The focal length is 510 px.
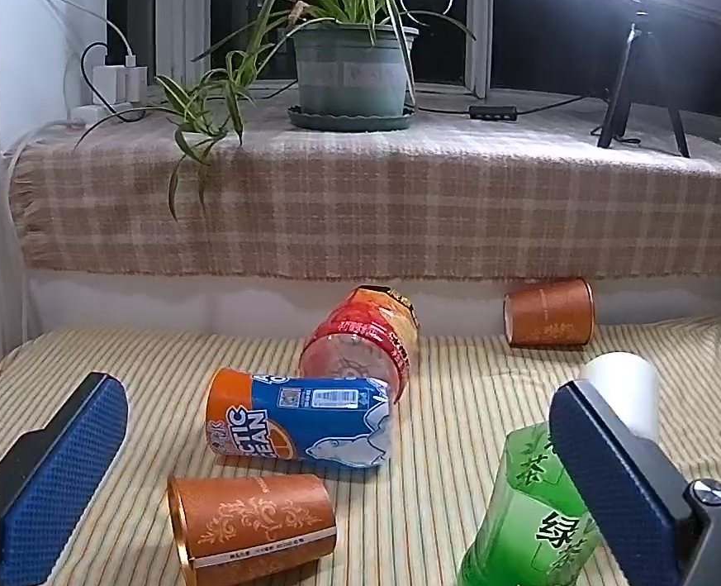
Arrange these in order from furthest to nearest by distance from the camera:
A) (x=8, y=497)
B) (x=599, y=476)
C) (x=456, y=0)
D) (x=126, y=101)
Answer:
(x=456, y=0), (x=126, y=101), (x=599, y=476), (x=8, y=497)

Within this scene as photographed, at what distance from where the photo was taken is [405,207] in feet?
1.559

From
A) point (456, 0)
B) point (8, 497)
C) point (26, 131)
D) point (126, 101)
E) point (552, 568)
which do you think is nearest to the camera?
point (8, 497)

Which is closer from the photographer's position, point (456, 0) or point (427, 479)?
point (427, 479)

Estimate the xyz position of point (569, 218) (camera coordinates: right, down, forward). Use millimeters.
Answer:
(215, -72, 487)

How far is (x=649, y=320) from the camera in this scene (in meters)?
0.549

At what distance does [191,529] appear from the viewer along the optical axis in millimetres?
223

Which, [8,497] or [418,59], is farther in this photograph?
[418,59]

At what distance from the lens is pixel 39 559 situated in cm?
6.3

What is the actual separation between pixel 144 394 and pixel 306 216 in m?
0.224

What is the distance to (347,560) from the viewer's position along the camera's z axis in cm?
28.2

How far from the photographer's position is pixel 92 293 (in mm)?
503

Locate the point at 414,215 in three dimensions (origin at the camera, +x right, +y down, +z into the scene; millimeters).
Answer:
(51, -74, 479)

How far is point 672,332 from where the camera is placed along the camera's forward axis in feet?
1.672

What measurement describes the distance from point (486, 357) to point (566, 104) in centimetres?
94.9

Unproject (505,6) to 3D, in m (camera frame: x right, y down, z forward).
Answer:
(0.367, -0.692, 1.069)

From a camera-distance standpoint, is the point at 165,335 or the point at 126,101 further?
the point at 126,101

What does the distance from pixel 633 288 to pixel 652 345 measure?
2.88 inches

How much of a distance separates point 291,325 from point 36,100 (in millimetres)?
410

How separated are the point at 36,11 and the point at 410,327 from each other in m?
0.561

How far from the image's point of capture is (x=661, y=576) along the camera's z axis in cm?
6.2

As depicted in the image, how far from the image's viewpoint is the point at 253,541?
23.6 centimetres

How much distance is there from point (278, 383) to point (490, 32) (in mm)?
1075
